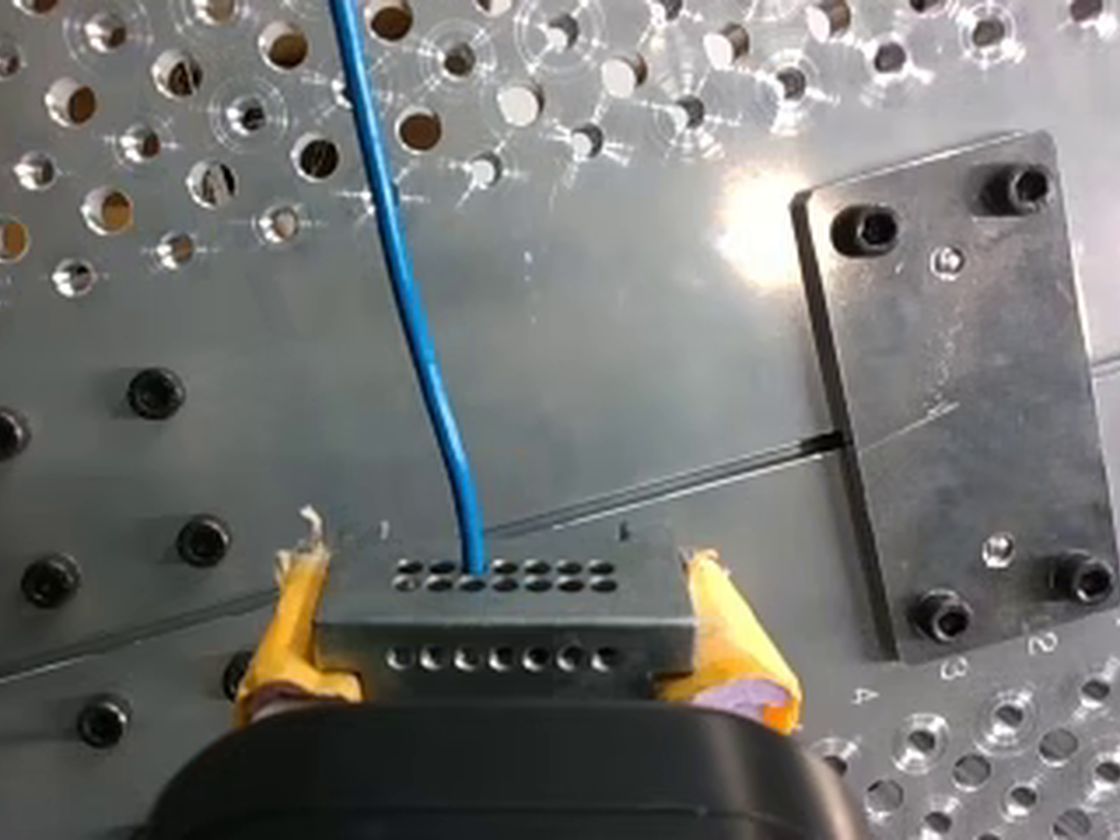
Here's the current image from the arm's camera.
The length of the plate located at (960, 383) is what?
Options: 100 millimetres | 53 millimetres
100 millimetres

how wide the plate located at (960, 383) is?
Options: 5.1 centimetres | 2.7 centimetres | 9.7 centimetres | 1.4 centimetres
5.1 centimetres

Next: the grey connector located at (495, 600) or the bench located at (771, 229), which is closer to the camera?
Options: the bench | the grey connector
the grey connector

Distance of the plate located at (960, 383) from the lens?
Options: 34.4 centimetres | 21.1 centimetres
21.1 centimetres

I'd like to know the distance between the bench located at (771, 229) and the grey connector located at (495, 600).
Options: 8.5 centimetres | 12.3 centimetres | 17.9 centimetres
12.3 centimetres

